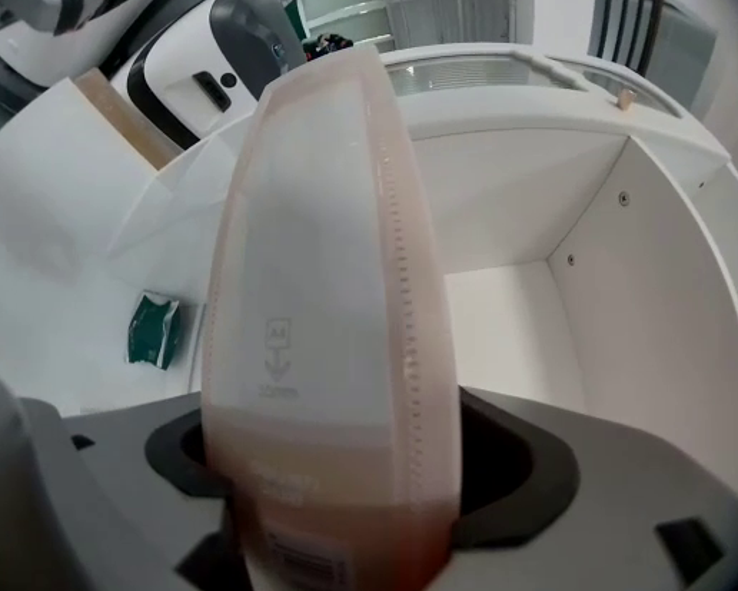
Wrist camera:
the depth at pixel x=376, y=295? 7.6 centimeters
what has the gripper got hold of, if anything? it's holding a see-through pinkish plastic item with an a4 mark on it.
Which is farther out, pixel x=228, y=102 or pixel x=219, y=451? pixel x=228, y=102
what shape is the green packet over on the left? roughly rectangular, a bit crumpled
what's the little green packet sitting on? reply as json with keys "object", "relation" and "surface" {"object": "green packet", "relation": "on", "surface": "white surface"}
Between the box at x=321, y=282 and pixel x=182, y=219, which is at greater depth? pixel x=182, y=219
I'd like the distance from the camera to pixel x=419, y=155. 14.7 centimeters
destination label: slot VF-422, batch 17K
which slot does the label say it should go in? the label says slot VF-422.
